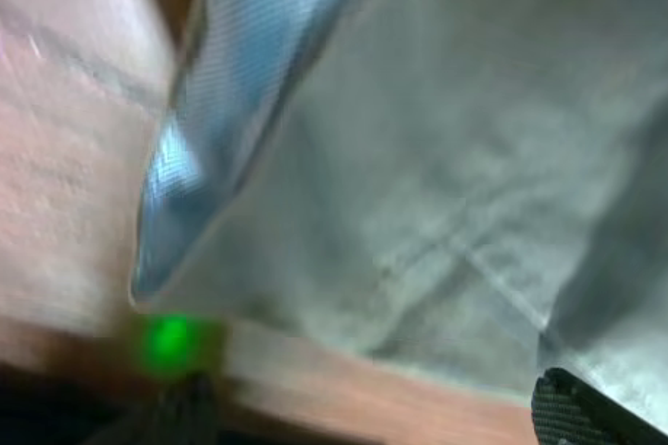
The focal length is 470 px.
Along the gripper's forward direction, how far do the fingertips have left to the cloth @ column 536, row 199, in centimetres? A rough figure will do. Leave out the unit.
3
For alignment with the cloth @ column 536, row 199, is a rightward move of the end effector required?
Yes.
